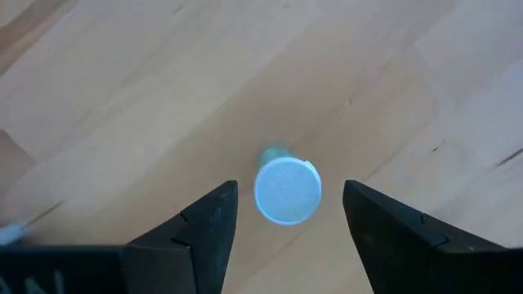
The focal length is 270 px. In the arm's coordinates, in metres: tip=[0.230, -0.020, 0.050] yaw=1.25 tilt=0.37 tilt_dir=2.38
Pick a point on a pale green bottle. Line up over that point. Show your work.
Pale green bottle: at (287, 190)
Where the gripper would land: (287, 195)
Gap right in the image ~ -0.002 m
Gap up in the image ~ 0.003 m
Image right, in the arm's axes = (cos(yaw), sin(yaw)) = (cos(1.25), sin(1.25)) = (0.315, 0.949)
Image up, in the arm's axes = (-sin(yaw), cos(yaw)) = (-0.949, 0.315)
Move = gap right * image right + gap up * image up = -0.002 * (0.315, 0.949) + 0.003 * (-0.949, 0.315) = (-0.003, -0.001) m
Goal = tip + move = (0.230, -0.020) + (-0.003, -0.001) = (0.227, -0.021) m
Length of the move = sqrt((-0.003)**2 + (-0.001)**2) = 0.003 m
Already lined up (within 0.02 m)? 0.003 < 0.02, so yes
